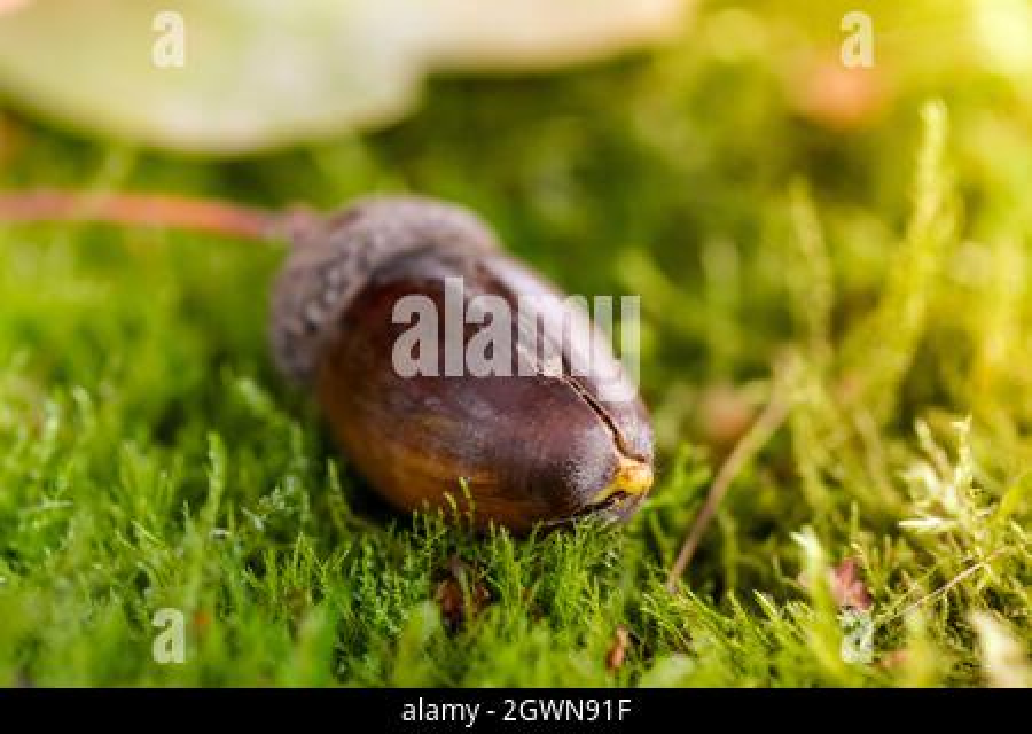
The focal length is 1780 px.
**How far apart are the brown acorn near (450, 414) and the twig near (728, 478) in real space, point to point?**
2 cm

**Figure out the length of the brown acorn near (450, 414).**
3 cm

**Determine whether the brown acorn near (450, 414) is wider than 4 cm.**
no

